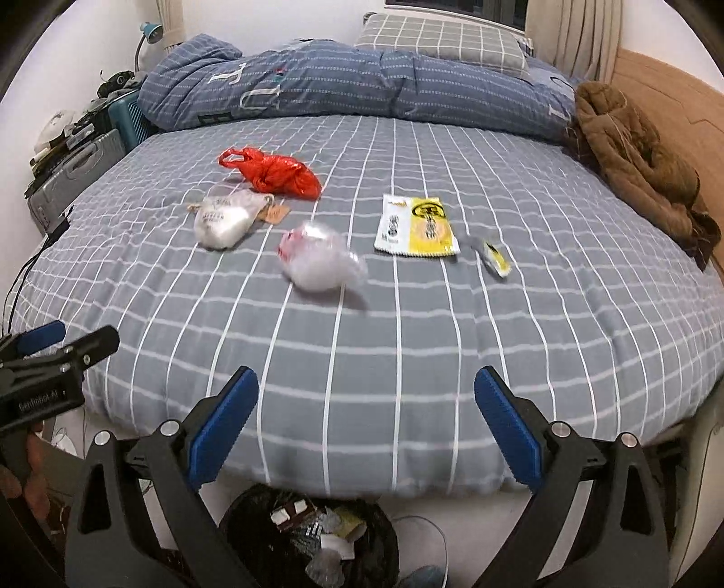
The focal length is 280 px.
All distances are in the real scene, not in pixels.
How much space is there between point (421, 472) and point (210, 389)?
174mm

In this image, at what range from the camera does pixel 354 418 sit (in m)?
0.18

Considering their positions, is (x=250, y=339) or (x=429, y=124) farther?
(x=429, y=124)

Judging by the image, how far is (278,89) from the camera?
2.092ft

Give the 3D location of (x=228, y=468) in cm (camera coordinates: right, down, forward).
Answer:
(-11.6, 14.4, 17.6)

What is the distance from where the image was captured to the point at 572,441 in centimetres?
5.8

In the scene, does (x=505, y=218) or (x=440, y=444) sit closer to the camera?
(x=440, y=444)

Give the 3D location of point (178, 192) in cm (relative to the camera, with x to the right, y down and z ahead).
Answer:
(-33.8, -18.3, 38.7)

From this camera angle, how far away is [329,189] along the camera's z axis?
37.5 centimetres

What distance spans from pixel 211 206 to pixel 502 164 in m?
0.55

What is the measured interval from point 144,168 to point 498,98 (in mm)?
1036

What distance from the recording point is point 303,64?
0.59 m

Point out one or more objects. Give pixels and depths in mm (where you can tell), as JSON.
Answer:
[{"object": "brown coat", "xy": [638, 158]}, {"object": "rolled blue duvet", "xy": [343, 86], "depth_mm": 621}, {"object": "whitish bag", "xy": [226, 220], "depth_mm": 284}, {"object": "red plastic bag", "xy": [271, 174], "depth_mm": 336}, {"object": "pillow", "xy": [444, 38]}, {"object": "black-lined bin", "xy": [307, 538]}]

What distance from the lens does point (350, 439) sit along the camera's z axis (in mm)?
173

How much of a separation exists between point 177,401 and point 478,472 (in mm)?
247

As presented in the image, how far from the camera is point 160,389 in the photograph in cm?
18.2

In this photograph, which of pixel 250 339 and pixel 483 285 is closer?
pixel 250 339

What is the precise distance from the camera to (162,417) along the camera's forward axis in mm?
175
